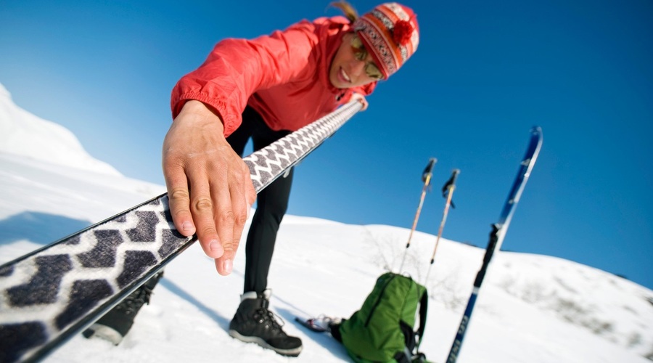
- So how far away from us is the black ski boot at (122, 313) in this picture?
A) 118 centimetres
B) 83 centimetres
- B
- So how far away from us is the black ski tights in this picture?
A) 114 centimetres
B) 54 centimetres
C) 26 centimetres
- A
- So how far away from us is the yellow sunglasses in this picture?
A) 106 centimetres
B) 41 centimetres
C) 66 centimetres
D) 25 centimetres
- A
